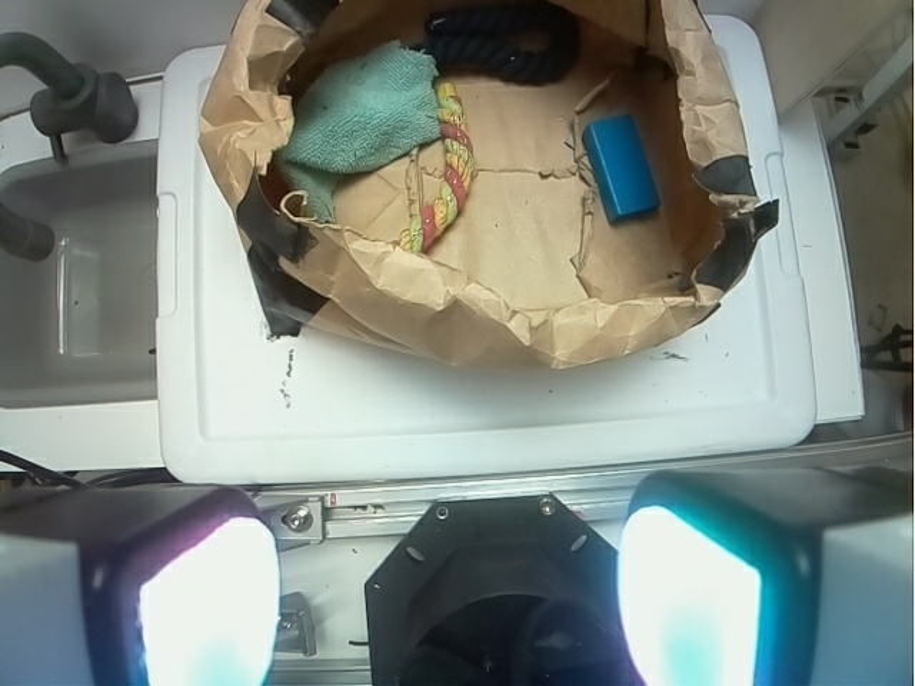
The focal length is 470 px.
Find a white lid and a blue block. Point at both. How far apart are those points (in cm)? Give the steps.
White lid: pixel (486, 408), depth ≈ 29.1 cm
Blue block: pixel (622, 167), depth ≈ 28.6 cm
Offset across the image ≈ 17.0 cm
Depth offset = 29.1 − 28.6 = 0.5 cm
Distance = √(offset across the image² + depth offset²) = √(17.0² + 0.5²) = 17.0 cm
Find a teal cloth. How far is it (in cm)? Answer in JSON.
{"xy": [359, 120], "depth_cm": 27.7}
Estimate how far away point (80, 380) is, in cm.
29.8
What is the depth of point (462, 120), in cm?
29.6
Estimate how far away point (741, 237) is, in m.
0.194
